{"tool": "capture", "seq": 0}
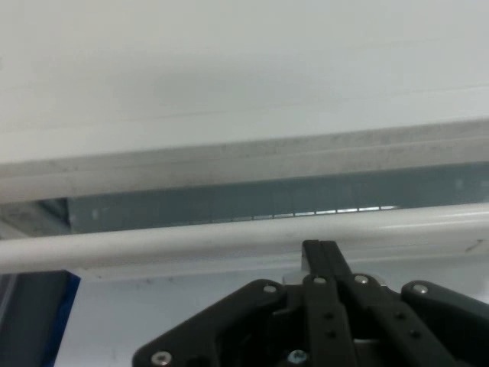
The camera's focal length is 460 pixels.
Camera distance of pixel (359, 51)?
It's roughly 10.5 in from the lens.
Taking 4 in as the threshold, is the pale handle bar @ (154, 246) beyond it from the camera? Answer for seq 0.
Yes.
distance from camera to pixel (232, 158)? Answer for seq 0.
That's 10.3 in.
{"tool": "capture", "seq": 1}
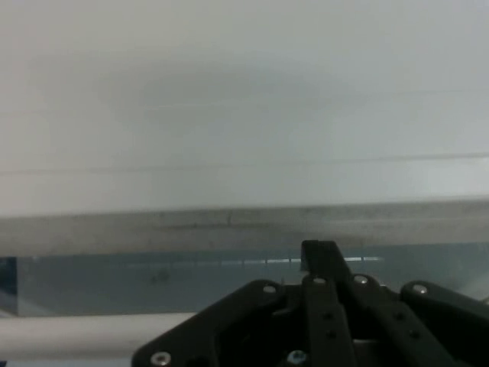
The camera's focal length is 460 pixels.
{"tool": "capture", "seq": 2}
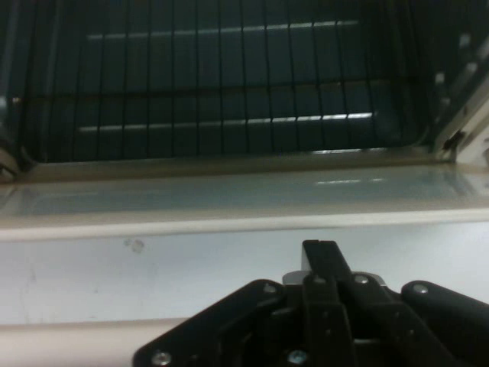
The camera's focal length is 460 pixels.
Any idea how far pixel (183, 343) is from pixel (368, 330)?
approx 1.8 in
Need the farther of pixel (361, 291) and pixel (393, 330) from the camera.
I think pixel (361, 291).
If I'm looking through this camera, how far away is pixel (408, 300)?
Approximately 5.2 in.
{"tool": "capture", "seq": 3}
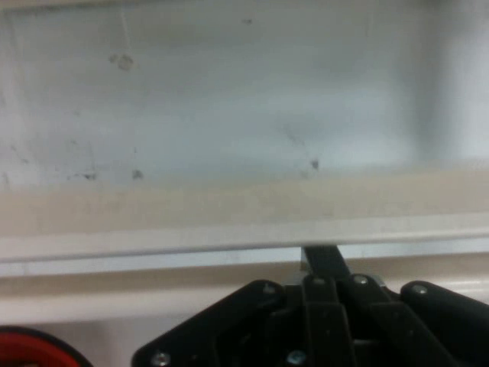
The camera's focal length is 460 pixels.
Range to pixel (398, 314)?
Close to 4.4 in.
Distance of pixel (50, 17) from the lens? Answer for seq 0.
11.8 in or so.
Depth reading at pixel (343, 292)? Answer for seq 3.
Looks like 5.3 in.
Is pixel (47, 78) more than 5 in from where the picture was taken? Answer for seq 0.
Yes.
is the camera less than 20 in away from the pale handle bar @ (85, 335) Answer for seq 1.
Yes.
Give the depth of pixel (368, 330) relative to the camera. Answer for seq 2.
4.7 in or so.
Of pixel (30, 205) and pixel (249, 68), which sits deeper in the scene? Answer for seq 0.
pixel (30, 205)
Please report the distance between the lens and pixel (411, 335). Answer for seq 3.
Around 4.1 in.
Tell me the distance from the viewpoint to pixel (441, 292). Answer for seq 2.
The camera is 5.1 in from pixel (441, 292).
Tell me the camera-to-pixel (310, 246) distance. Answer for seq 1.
Estimated at 6.7 in.
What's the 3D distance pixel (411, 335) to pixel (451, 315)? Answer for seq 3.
1.1 in
